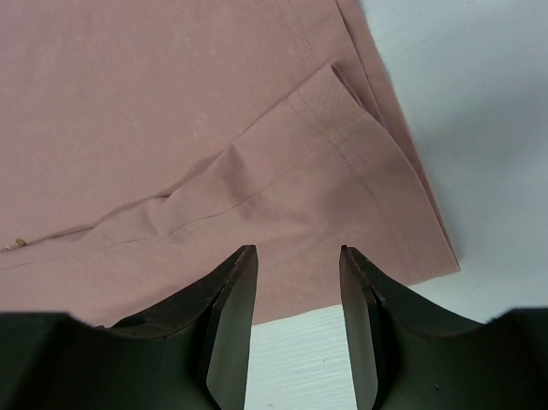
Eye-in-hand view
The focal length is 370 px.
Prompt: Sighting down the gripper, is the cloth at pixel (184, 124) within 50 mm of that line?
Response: no

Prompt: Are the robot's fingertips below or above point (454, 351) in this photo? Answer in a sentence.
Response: The robot's fingertips appear above point (454, 351) in the photo.

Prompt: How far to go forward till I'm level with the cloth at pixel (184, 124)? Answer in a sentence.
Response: The forward distance from the fingertips along the gripper's axis to the cloth at pixel (184, 124) is 90 mm.

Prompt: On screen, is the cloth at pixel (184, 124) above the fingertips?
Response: Yes.

